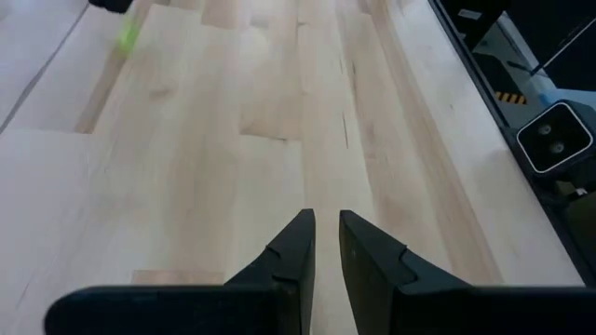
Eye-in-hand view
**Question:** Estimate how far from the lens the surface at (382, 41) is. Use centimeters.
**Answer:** Around 31.5 cm.

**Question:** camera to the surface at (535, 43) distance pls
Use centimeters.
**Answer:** I'd say 227.5 cm.

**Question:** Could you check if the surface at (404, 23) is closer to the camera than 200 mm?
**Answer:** Nope.

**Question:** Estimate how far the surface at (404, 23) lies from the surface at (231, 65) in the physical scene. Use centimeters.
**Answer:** approx 22.4 cm

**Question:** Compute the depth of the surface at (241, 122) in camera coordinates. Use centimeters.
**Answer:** Roughly 21.2 cm.

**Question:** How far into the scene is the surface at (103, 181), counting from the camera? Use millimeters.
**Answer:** It's 166 mm away.

